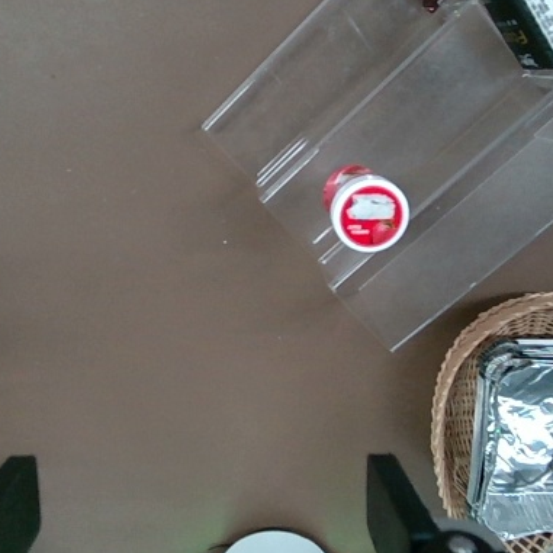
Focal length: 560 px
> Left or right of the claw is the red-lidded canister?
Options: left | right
right
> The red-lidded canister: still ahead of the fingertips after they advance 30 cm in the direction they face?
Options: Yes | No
No
